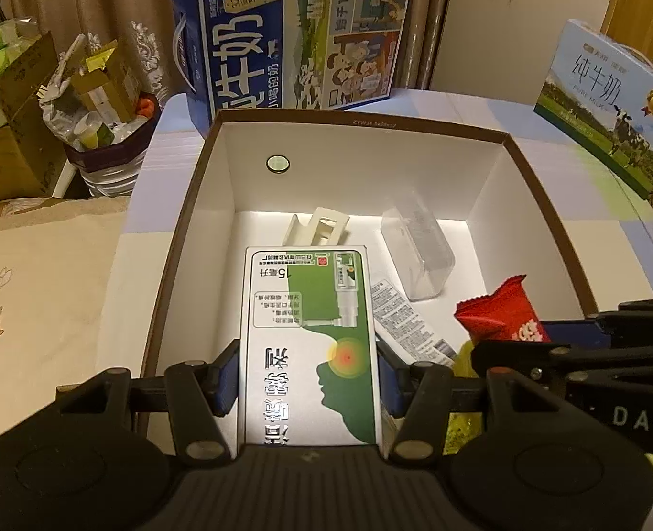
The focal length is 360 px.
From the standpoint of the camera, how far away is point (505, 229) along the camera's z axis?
0.920 feet

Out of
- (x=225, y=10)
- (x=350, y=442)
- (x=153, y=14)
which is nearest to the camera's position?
(x=350, y=442)

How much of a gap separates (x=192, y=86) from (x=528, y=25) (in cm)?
83.5

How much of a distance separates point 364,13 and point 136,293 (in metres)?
0.394

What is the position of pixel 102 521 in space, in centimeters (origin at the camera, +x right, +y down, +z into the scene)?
(-3.4, 3.9, 3.6)

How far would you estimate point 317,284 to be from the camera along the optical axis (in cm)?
14.5

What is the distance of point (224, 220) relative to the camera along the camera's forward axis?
0.290 metres

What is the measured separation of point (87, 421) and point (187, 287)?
0.143 metres

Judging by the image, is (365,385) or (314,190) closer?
(365,385)

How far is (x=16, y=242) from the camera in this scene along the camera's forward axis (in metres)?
0.625

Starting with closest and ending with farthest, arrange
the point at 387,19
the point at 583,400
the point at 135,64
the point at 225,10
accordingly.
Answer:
the point at 583,400
the point at 225,10
the point at 387,19
the point at 135,64

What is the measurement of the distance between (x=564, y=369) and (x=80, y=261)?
0.784 m

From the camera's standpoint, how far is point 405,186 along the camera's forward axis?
1.030ft

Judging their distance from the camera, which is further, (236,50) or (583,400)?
(236,50)

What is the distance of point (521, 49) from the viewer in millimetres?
711

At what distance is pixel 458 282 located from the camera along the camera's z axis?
314 mm

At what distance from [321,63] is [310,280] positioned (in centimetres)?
34.0

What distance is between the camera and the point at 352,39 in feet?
1.220

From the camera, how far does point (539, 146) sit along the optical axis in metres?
0.471

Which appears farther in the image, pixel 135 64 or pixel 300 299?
pixel 135 64

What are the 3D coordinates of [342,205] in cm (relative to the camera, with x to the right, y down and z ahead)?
(1.6, -5.7, 33.5)

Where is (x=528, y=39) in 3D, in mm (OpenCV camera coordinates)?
(525, -570, 668)

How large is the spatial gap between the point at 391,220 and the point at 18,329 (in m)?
0.720
